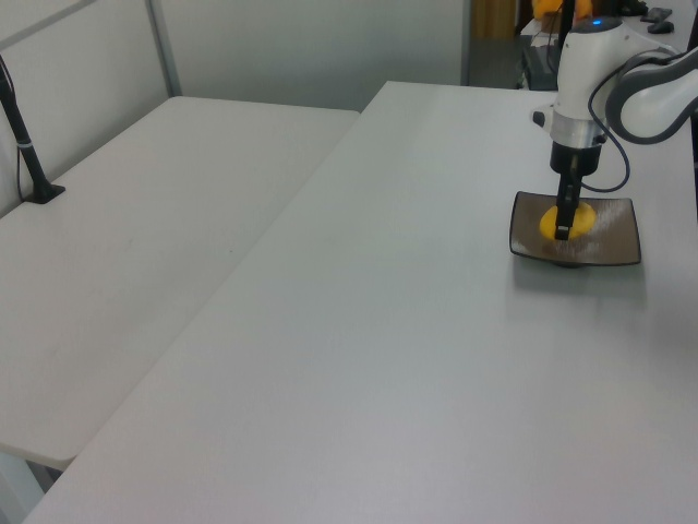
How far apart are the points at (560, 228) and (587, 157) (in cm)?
13.5
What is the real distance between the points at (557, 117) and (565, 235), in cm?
21.0
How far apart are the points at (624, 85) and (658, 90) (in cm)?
4.3
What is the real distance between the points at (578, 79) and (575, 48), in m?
0.043
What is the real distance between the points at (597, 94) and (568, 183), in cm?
15.7
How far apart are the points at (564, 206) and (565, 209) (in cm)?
0.8
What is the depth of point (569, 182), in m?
1.070
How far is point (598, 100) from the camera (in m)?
0.980
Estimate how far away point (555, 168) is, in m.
1.075
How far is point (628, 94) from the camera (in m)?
0.875
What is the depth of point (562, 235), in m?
1.130
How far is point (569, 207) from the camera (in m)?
1.065
